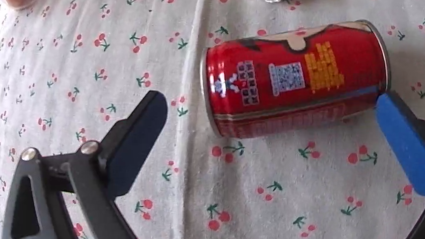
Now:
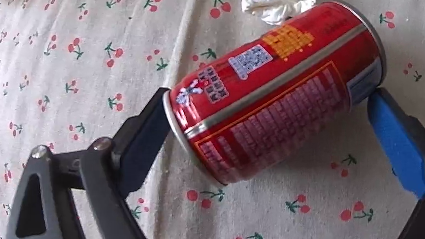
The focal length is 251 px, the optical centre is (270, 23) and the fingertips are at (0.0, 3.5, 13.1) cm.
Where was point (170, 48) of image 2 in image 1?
[189, 30]
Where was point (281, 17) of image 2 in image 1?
out of view
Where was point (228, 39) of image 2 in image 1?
[237, 18]
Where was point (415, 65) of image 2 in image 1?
[397, 27]
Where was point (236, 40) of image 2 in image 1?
[243, 18]
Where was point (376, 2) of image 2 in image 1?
out of view
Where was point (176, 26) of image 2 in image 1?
[192, 12]
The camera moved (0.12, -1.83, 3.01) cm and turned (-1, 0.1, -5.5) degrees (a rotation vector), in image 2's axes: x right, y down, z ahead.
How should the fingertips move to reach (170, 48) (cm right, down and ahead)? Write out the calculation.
Match in image 1: (189, 30)
Lens distortion: too large to triangulate
Depth by eye ≈ 13.6 cm
Right of the camera ≈ -5.8 cm
Down from the camera ≈ 1.5 cm
From the fingertips = (right, down, depth) - fingertips = (-5.8, 1.5, 13.6) - (0.0, 3.5, 13.1) = (-5.8, -2.0, 0.5) cm
Would the fingertips close on that exact spot? no
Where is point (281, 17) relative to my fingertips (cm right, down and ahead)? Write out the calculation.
Match in image 1: out of view, so can't triangulate
Depth by eye ≈ 14.0 cm
Right of the camera = (x - centre x) × depth / focal length = (281 - 270) × 14.0 / 251 = 0.6 cm
Down from the camera = (y - centre y) × depth / focal length = (17 - 23) × 14.0 / 251 = -0.3 cm
From the fingertips = (right, down, depth) - fingertips = (0.6, -0.3, 14.0) - (0.0, 3.5, 13.1) = (0.6, -3.8, 0.9) cm
Would the fingertips close on that exact spot? no
